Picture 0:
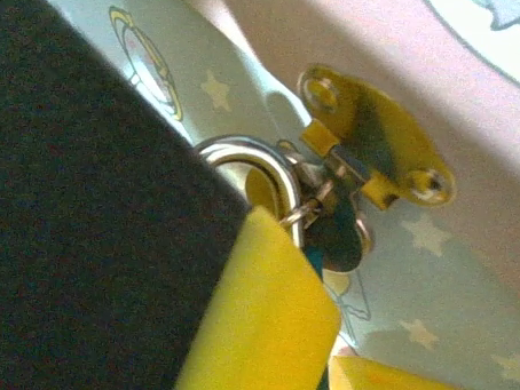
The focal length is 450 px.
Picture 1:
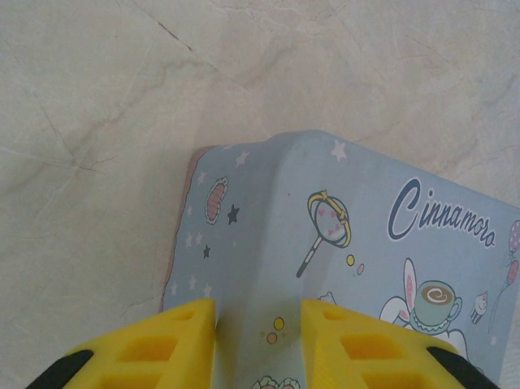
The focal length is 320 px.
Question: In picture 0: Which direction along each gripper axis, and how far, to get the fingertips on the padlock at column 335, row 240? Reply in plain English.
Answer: 0.6 in right, 1.1 in up and 0.3 in forward, relative to the hand.

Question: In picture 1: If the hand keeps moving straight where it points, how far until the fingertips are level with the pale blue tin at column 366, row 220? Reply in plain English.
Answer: Approx. 0.7 in.

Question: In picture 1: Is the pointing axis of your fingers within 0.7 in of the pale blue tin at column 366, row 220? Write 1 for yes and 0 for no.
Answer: 0

